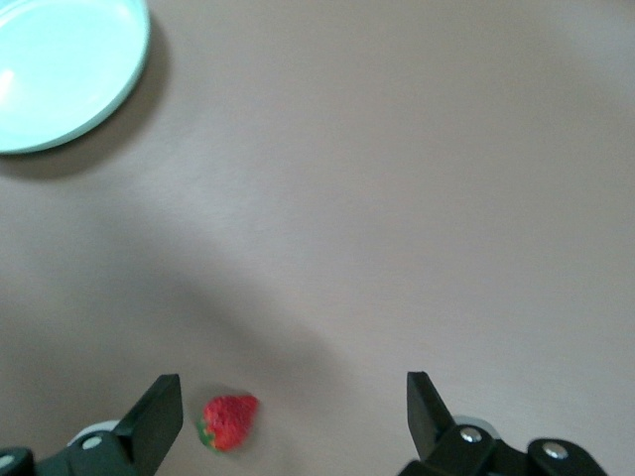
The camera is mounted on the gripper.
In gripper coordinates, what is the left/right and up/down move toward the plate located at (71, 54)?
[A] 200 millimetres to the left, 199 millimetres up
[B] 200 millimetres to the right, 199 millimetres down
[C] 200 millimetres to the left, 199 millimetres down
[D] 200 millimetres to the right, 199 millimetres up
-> A
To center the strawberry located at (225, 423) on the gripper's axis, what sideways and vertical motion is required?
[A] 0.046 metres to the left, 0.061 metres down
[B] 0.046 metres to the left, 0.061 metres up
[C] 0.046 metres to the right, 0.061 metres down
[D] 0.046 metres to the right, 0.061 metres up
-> A
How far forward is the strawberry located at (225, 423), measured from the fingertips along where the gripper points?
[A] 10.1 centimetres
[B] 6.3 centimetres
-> B
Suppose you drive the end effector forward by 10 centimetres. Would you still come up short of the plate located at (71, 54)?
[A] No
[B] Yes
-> B
